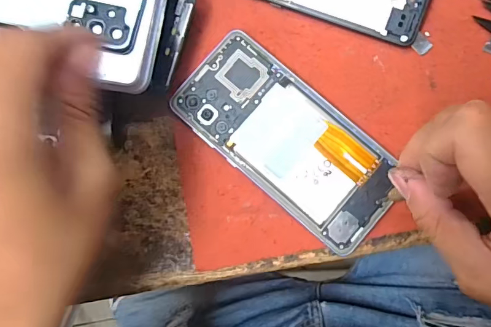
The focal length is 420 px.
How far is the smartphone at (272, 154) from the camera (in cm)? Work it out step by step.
Edge pixels: (199, 65), (379, 219)
True span parallel to the image plane ≈ 15.9 cm
Span in the image = √((379 - 199)² + (219 - 65)²) = 237 px
Distance from the camera = focal length · true span / span in the image = 420 · 15.9 / 237 = 28.2 cm
